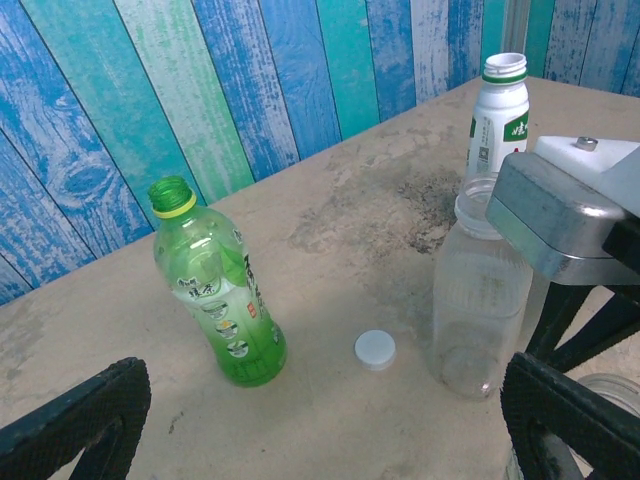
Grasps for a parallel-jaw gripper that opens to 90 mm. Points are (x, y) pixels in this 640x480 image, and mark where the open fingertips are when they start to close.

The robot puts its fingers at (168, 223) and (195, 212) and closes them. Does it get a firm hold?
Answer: No

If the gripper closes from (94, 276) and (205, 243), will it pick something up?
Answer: No

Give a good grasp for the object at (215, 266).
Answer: [[130, 238], [233, 206]]

